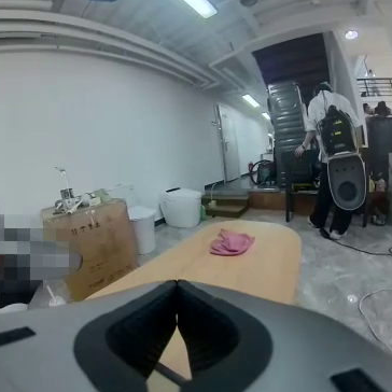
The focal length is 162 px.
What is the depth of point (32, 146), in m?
1.197
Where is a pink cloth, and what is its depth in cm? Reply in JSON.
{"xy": [231, 241], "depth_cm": 62.9}
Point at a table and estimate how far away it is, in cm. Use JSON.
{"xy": [248, 259], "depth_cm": 52.5}
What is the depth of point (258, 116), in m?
5.628
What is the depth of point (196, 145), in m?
3.013
